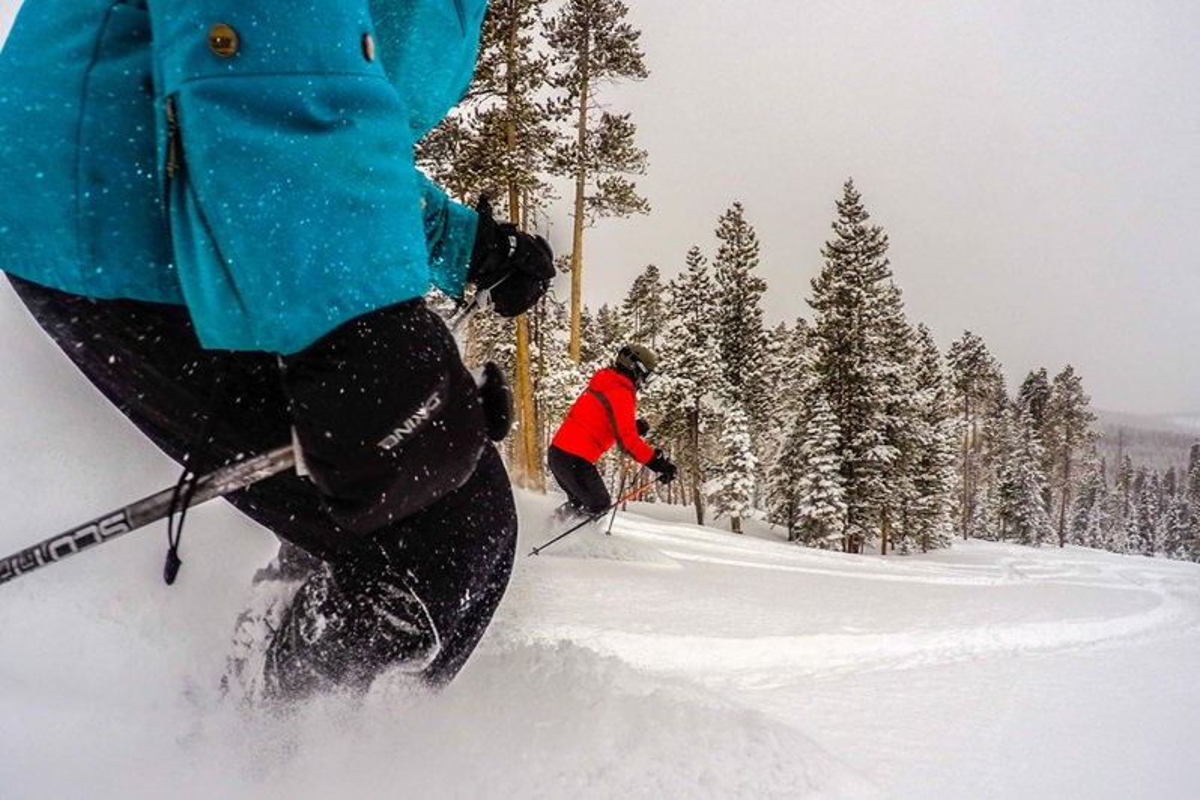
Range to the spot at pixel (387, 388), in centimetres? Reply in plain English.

The estimated depth of the spot at pixel (387, 388) from the camera is 145 centimeters.

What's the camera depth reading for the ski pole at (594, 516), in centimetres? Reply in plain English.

The ski pole at (594, 516) has a depth from the camera of 504 centimeters.

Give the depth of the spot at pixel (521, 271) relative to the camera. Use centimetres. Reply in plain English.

The range from the camera to the spot at pixel (521, 271) is 191 centimeters.

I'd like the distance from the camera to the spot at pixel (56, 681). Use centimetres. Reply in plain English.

Seen from the camera, the spot at pixel (56, 681) lies at a depth of 169 centimeters.

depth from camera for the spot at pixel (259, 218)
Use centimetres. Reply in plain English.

The camera sees the spot at pixel (259, 218) at a depth of 137 centimeters.

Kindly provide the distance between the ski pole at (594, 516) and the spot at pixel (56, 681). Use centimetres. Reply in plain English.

distance from the ski pole at (594, 516) to the spot at pixel (56, 681) is roughly 356 centimeters

